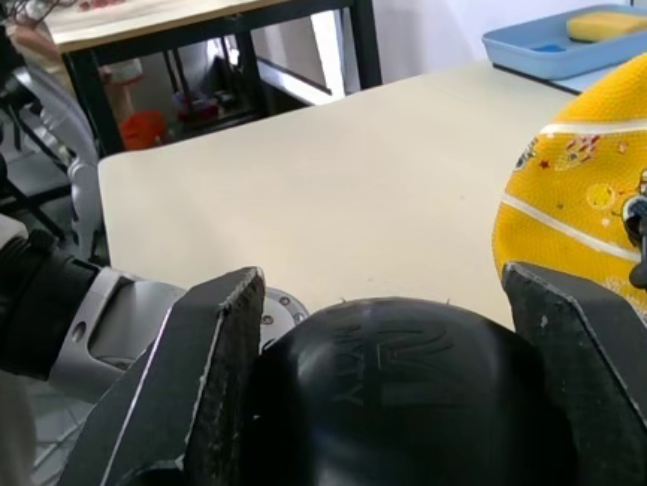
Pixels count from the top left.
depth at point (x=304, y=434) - 72 millimeters
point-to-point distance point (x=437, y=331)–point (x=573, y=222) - 222 millimeters
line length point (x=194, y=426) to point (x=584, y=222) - 256 millimeters
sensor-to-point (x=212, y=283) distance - 87 millimeters
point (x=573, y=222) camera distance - 277 millimeters
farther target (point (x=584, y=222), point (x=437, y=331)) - point (x=584, y=222)
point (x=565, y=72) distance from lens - 709 millimeters
